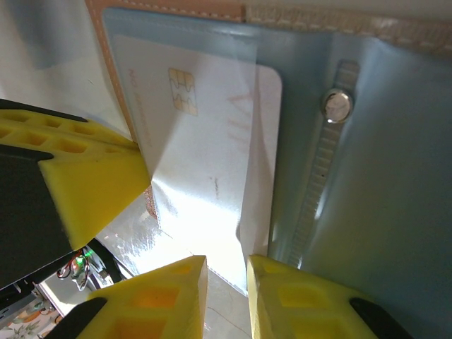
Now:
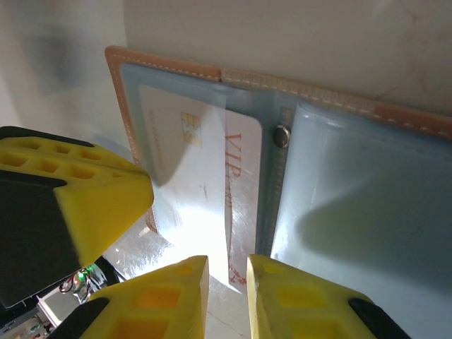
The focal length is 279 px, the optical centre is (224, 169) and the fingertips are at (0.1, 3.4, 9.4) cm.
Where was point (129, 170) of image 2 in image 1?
[124, 146]
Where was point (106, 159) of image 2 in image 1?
[100, 134]
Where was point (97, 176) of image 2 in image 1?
[89, 150]
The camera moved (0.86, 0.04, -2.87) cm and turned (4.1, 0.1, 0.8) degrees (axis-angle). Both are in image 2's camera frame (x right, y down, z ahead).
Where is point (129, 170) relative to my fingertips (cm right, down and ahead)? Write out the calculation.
Same point in image 1: (124, 146)
Lens distortion: small
Corrected for the turn = (124, 146) rotated by (-4.1, -0.1, -0.8) degrees = (124, 167)
Parallax in x = 124 − 129 = -5 px, too small to triangulate
Estimated depth ≈ 12.4 cm
Right of the camera = (x − centre x) × depth / focal length = (129 − 224) × 12.4 / 279 = -4.2 cm
Down from the camera = (y − centre y) × depth / focal length = (170 − 169) × 12.4 / 279 = 0.0 cm
From the fingertips = (right, down, depth) − fingertips = (-4.2, 0.0, 12.4) − (0.1, 3.4, 9.4) = (-4.3, -3.4, 3.0) cm
If I closed now, would that point be between the fingertips? no
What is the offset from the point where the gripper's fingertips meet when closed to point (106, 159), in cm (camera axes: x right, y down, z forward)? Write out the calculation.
Same point in image 1: (100, 134)
Lens distortion: small
Corrected for the turn = (100, 134) rotated by (-4.1, -0.1, -0.8) degrees = (100, 156)
Parallax in x = 100 − 106 = -6 px, too small to triangulate
Estimated depth ≈ 12.8 cm
Right of the camera = (x − centre x) × depth / focal length = (106 − 224) × 12.8 / 279 = -5.4 cm
Down from the camera = (y − centre y) × depth / focal length = (159 − 169) × 12.8 / 279 = -0.5 cm
From the fingertips = (right, down, depth) − fingertips = (-5.4, -0.5, 12.8) − (0.1, 3.4, 9.4) = (-5.5, -3.9, 3.4) cm
If I closed now, would that point be between the fingertips? no
